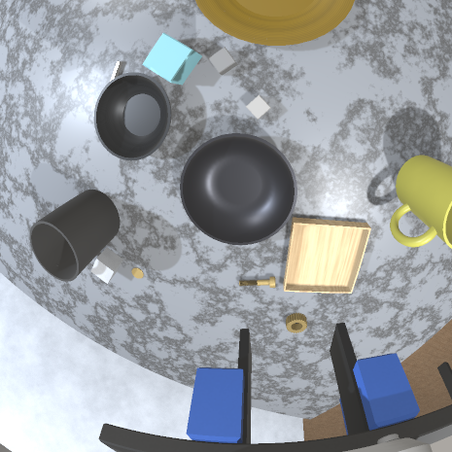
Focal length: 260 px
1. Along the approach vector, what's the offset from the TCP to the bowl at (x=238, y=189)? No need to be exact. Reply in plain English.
To be level with the bowl at (x=238, y=189), the gripper must still advance 9 in.
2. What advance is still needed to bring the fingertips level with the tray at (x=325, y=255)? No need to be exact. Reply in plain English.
Measured along the approach axis, the fingertips are short of the tray at (x=325, y=255) by 8 in.
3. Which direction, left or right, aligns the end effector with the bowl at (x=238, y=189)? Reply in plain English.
The bowl at (x=238, y=189) is positioned to the gripper's left.
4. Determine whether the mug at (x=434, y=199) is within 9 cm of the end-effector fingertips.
nope
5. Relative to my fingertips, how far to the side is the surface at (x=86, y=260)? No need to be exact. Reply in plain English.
Laterally, the surface at (x=86, y=260) lies away from the gripper tips by 8 in to the left.
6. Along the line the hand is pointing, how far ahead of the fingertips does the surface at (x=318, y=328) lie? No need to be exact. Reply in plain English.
Measured along the approach axis, the fingertips are short of the surface at (x=318, y=328) by 8 in.
